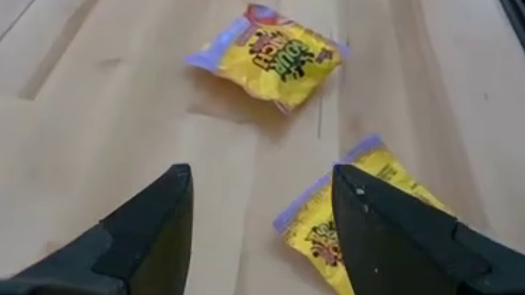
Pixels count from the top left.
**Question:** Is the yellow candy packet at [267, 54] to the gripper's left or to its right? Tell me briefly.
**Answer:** Right.

